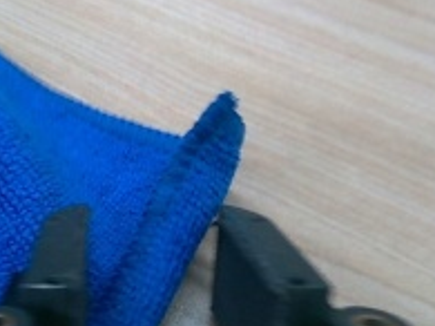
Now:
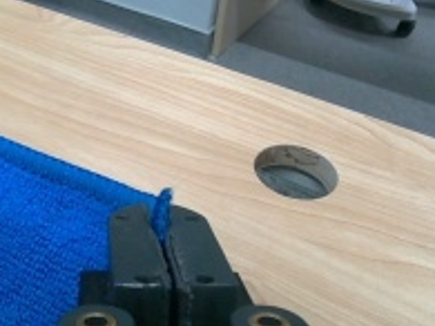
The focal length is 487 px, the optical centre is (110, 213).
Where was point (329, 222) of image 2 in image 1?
out of view
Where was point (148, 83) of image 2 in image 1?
out of view
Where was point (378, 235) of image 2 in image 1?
out of view
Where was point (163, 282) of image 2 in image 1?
on the gripper
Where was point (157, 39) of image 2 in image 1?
out of view
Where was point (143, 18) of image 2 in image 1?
out of view
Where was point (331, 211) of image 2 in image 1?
out of view
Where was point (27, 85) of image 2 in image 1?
out of view
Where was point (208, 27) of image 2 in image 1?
out of view
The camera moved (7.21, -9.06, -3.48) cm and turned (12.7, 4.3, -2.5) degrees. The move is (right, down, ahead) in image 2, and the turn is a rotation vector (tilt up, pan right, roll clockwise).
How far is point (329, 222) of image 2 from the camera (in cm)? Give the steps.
In image 1: out of view, so can't triangulate
Depth by eye ≈ 26.7 cm
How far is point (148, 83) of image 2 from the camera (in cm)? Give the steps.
In image 1: out of view, so can't triangulate
Depth by eye ≈ 36.2 cm
